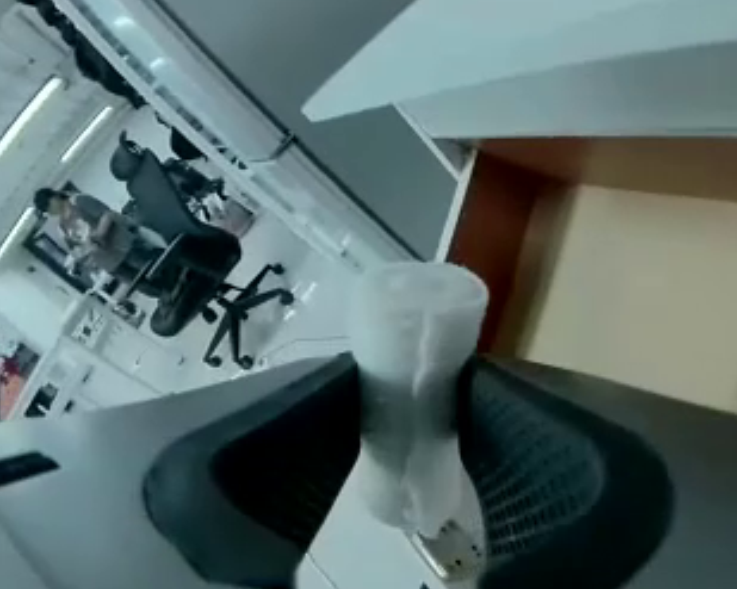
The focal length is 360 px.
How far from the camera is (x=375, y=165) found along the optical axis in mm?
719

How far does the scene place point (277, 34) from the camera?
1.752ft

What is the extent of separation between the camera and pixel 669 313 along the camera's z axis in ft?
0.808

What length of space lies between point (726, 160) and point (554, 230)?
0.197 meters

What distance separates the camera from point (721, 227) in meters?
0.208

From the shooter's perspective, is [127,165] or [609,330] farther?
[127,165]

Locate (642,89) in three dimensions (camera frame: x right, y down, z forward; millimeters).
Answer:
(125, -84, 116)

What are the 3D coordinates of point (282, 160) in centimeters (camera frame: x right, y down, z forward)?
(-16.5, -24.0, 63.1)

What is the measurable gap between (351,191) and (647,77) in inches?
25.04

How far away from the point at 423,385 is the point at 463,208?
25.0 centimetres

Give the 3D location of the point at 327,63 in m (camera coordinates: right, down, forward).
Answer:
(-0.089, -0.438, 0.595)

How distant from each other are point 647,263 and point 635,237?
1.06 inches

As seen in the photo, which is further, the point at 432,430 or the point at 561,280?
the point at 561,280

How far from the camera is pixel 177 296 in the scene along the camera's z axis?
1.720 meters

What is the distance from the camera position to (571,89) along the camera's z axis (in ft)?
0.477

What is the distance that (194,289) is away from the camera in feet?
5.725

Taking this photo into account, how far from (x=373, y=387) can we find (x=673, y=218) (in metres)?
0.297

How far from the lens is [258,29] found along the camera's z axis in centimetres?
51.7

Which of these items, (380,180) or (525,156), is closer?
(525,156)

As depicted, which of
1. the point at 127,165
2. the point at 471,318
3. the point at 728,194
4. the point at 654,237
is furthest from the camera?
the point at 127,165

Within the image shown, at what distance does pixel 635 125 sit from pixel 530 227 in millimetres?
229

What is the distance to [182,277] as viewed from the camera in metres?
1.730

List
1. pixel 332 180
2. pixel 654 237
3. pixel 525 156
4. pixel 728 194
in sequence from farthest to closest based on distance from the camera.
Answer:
pixel 332 180 > pixel 525 156 > pixel 654 237 > pixel 728 194
